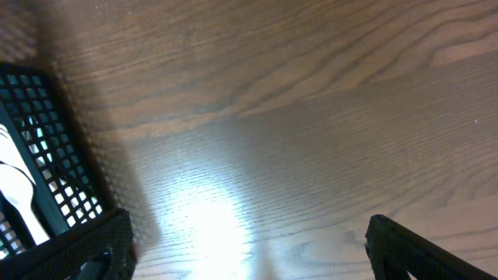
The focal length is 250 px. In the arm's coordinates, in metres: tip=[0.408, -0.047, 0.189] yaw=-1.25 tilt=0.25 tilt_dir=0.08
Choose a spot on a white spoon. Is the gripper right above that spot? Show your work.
White spoon: pixel (16, 187)
Spot straight below the gripper: (237, 136)
Gap right in the picture ≈ -0.253 m
Gap up in the picture ≈ -0.056 m
Picture right, in the arm's axes = (cos(yaw), sin(yaw)) = (cos(-1.25), sin(-1.25)) = (0.315, -0.949)
Picture up, in the arm's axes = (-sin(yaw), cos(yaw)) = (0.949, 0.315)
Move = gap right × picture right + gap up × picture up = -0.253 × (0.315, -0.949) + (-0.056) × (0.949, 0.315) = (-0.133, 0.222) m
New position = tip + move = (0.408, -0.047) + (-0.133, 0.222) = (0.275, 0.175) m
Length of the move = √((-0.133)² + 0.222²) = 0.259 m
Lined up (within 0.02 m)? 0.259 ≥ 0.02, so no
